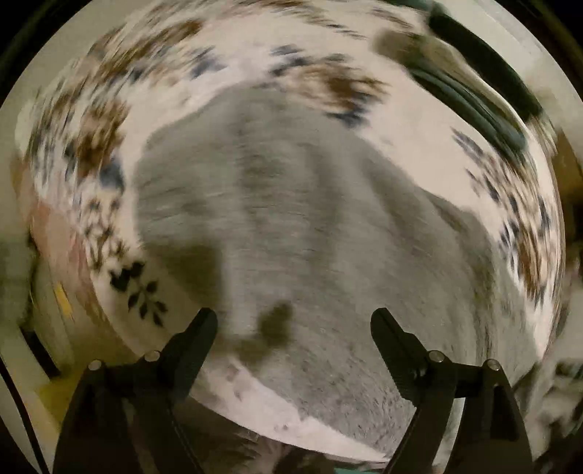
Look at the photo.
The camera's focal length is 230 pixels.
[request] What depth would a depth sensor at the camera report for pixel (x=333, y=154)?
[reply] It's roughly 0.225 m from the lens.
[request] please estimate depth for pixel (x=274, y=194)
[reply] Approximately 0.207 m.
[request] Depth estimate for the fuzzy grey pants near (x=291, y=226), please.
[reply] It's 0.200 m away.
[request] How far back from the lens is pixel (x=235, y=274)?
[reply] Maybe 0.198 m.
